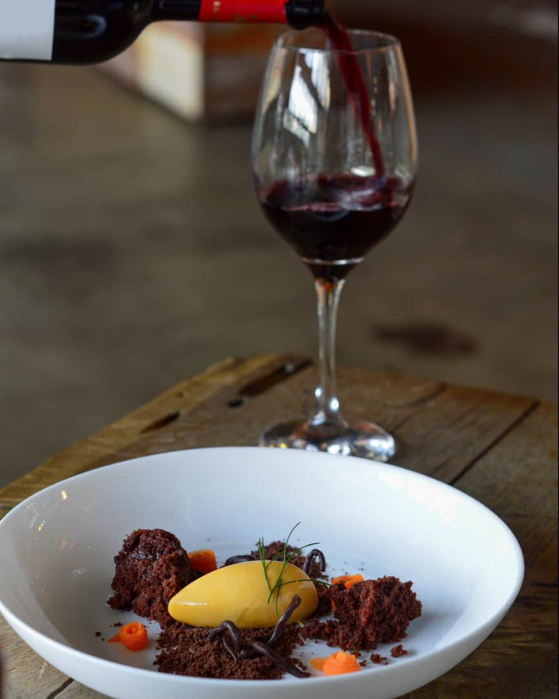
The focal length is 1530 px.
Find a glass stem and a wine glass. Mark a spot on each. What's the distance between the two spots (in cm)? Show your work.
Glass stem: at (327, 356), depth ≈ 84.4 cm
Wine glass: at (332, 189), depth ≈ 80.0 cm
Difference across the image ≈ 8.7 cm
Depth difference = 84.4 − 80.0 = 4.4 cm
Straight-line distance = √(difference across the image² + depth difference²) = √(8.7² + 4.4²) = 9.7 cm
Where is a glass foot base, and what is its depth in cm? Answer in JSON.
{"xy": [332, 443], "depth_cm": 81.5}
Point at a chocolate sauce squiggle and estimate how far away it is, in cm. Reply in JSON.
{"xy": [259, 643], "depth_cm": 58.9}
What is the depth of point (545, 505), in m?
0.781
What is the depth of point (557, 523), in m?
0.765
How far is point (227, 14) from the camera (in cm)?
77.0
